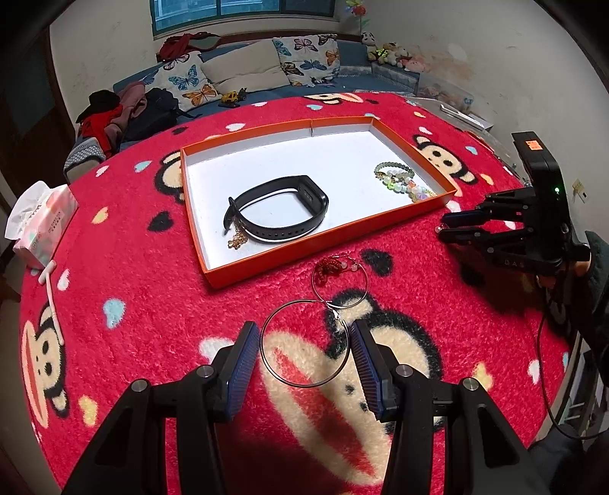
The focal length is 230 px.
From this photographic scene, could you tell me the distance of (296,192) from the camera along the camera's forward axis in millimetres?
244

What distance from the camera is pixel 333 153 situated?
293mm

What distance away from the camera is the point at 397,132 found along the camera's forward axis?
0.349 m

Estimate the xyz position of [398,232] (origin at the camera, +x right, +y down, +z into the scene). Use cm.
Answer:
(9.9, -3.4, 23.3)

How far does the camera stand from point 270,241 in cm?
21.0

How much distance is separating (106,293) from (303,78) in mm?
1867

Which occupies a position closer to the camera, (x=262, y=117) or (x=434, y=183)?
(x=434, y=183)

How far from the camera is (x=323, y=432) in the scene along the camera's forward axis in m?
0.133

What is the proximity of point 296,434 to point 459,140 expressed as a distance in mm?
589

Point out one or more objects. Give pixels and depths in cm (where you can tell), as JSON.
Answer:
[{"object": "large silver hoop", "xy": [304, 343]}, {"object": "red charm", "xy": [328, 269], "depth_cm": 20.0}, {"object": "orange tray", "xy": [323, 240], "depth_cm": 19.2}, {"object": "white stick", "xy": [53, 301]}, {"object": "pink tissue pack", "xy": [42, 225]}, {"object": "gold chain", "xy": [238, 238]}]

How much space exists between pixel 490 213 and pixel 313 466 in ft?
0.975

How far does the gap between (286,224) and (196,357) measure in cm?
14.3

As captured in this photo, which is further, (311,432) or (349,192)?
(349,192)

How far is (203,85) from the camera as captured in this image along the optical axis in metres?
1.112

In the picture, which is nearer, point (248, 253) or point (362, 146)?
point (248, 253)

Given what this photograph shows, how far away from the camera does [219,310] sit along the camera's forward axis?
0.175 metres

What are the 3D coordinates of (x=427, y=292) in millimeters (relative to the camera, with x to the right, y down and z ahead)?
(113, 26, 194)

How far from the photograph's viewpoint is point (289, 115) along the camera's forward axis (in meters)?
0.351
